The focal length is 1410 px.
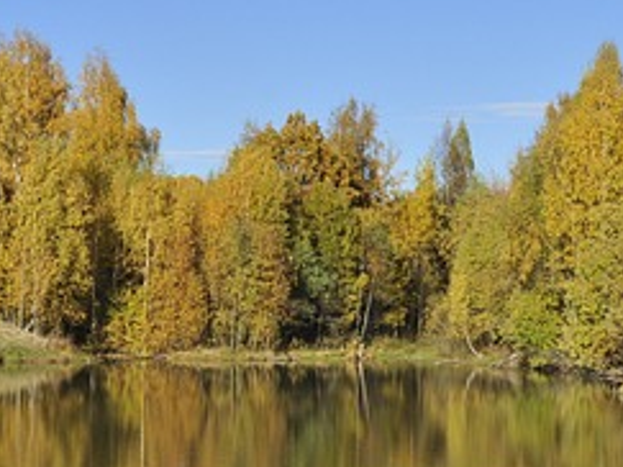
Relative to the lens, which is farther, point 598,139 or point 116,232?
point 116,232

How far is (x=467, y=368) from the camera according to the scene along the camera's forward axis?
2761 inches

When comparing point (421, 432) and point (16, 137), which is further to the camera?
point (16, 137)

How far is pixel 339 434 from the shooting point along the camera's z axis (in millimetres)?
38053

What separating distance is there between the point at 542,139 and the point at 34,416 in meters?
36.0

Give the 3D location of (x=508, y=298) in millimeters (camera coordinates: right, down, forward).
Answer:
(9327, 3088, 66165)

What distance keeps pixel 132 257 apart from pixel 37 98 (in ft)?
30.9

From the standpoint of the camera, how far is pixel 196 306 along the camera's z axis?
71.1m

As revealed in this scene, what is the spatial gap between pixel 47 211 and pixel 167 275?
26.9ft

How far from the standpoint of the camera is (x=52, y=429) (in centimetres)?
3757

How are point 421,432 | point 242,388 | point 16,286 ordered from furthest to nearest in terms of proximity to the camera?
point 16,286
point 242,388
point 421,432

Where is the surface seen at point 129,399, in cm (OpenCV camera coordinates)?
(-616, 562, 4817)

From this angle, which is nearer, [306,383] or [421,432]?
[421,432]

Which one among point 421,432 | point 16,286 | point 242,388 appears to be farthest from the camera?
point 16,286

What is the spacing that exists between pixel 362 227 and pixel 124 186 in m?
13.3

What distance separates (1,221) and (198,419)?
26537 mm

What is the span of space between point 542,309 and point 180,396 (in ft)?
62.1

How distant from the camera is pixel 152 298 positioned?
7088 cm

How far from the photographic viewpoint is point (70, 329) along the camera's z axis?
72.8 m

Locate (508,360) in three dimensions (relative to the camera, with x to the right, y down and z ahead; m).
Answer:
(9.95, 6.39, 70.52)

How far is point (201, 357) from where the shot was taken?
70755mm

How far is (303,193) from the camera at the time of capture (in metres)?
78.8

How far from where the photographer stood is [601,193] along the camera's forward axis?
188ft
